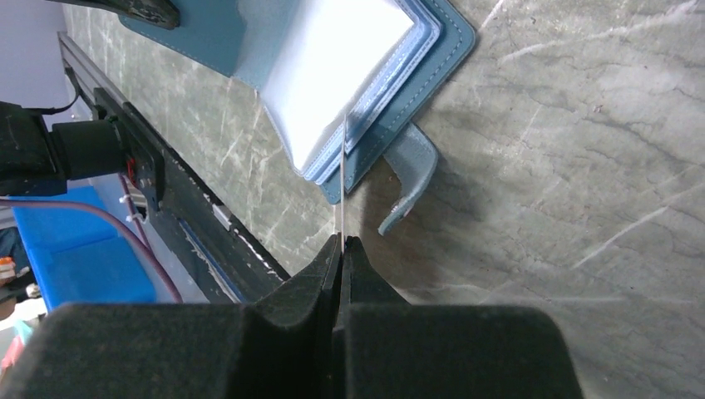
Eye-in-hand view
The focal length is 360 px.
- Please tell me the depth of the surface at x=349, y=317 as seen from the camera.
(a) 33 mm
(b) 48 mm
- a
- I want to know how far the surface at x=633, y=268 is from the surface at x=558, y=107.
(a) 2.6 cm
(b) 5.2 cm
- b
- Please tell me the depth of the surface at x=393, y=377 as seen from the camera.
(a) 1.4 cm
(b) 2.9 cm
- b
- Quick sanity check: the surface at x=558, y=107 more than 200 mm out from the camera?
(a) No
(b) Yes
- a
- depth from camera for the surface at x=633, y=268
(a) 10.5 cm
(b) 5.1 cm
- a
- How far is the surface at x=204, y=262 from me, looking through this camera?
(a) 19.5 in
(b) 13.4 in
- b
